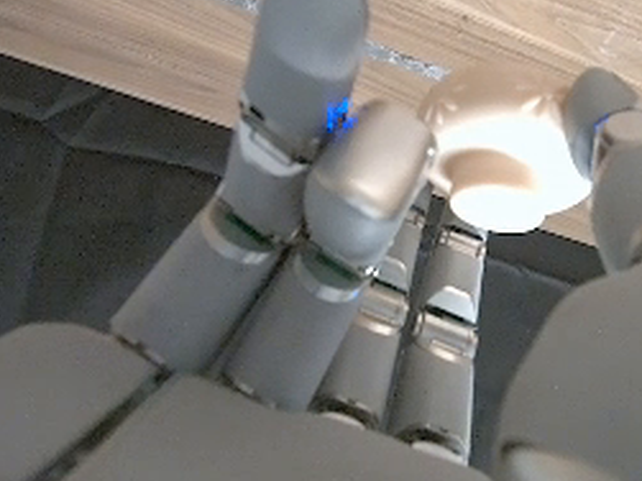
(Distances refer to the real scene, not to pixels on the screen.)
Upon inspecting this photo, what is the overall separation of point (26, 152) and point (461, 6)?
450 mm

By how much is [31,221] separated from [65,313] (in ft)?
0.286

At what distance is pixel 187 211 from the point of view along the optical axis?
24.13 inches

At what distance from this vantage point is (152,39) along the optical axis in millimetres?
485

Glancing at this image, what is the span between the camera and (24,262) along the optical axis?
22.83 inches

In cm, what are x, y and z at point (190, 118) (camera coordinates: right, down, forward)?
(-13.1, -11.5, 62.9)

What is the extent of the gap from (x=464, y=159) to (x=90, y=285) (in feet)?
1.710

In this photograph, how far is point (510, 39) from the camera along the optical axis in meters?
0.349

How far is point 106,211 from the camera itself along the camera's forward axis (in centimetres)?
60.0

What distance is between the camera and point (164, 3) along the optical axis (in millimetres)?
424

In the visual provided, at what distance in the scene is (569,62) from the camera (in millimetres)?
354

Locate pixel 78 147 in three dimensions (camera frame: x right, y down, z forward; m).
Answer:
(-0.233, -0.083, 0.606)

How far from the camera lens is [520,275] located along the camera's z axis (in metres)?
0.682
